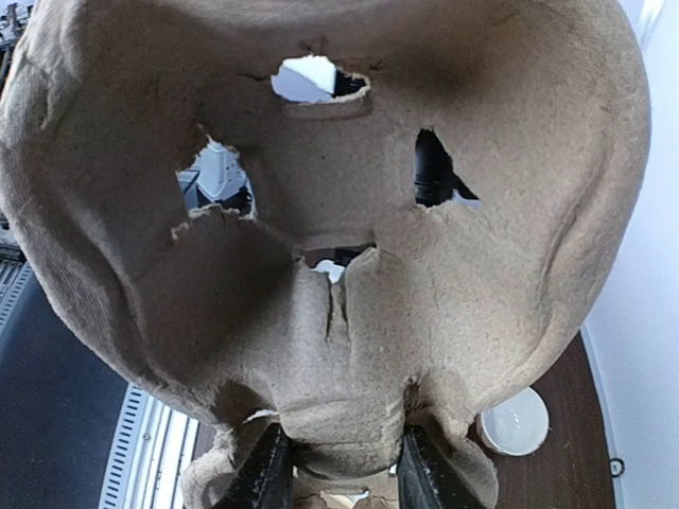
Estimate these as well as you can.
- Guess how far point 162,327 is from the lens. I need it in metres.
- 0.07 metres
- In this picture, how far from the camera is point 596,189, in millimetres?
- 50 millimetres
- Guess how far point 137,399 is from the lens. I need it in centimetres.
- 46 centimetres
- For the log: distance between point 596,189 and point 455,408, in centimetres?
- 6 centimetres
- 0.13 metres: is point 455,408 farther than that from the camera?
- nope
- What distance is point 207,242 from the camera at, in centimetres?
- 8 centimetres
